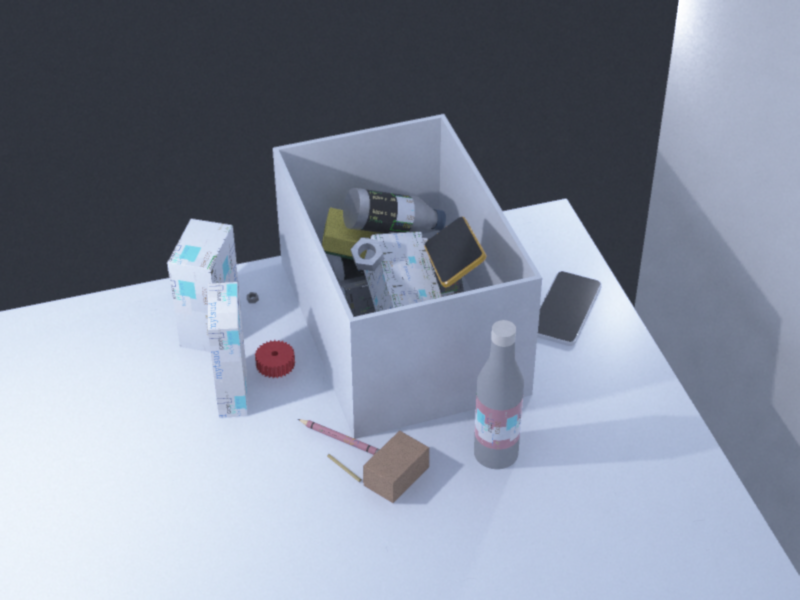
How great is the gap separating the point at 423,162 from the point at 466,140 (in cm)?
174.8

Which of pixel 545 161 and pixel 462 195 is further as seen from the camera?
pixel 545 161

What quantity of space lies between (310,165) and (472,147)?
1.812 meters

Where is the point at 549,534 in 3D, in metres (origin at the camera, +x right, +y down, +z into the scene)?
(0.190, 0.299, 1.870)

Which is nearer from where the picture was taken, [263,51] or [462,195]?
[462,195]

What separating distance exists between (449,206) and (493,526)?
550 mm

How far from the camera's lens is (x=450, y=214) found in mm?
2223

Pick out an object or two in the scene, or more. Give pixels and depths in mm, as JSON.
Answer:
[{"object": "bottle", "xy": [389, 212], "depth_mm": 2100}]

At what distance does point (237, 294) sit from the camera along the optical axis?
1952mm

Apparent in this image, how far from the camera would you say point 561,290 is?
7.201 ft

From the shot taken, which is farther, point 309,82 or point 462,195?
point 309,82

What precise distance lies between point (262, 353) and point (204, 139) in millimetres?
1954

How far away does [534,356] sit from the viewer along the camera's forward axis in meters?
1.996

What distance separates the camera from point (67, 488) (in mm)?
1927

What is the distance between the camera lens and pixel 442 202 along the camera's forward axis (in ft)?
7.384

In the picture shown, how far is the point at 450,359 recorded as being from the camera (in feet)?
6.384

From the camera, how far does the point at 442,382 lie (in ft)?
6.467

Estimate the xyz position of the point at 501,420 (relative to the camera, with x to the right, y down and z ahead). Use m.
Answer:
(0.130, 0.155, 1.884)
